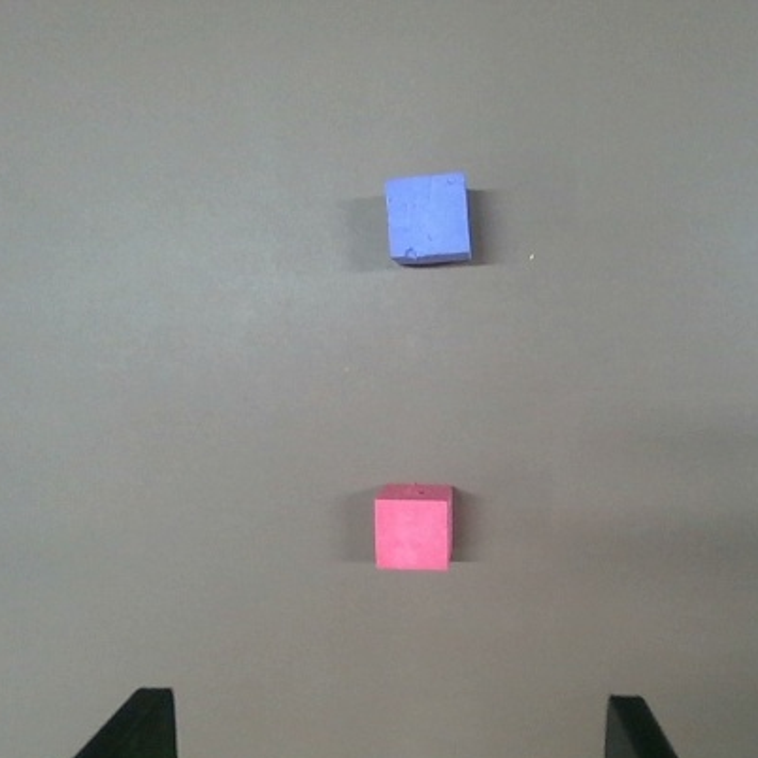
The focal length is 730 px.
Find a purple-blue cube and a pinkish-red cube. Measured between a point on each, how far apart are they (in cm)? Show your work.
Purple-blue cube: at (428, 219), depth ≈ 55.0 cm
Pinkish-red cube: at (413, 527), depth ≈ 59.6 cm
Gap across the image ≈ 23.6 cm
Depth gap = 59.6 - 55.0 = 4.6 cm
Total distance = √(gap across the image² + depth gap²) = √(23.6² + 4.6²) = 24.0 cm
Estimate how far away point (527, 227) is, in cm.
60.5
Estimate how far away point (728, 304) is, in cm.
60.5
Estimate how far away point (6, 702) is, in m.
0.712
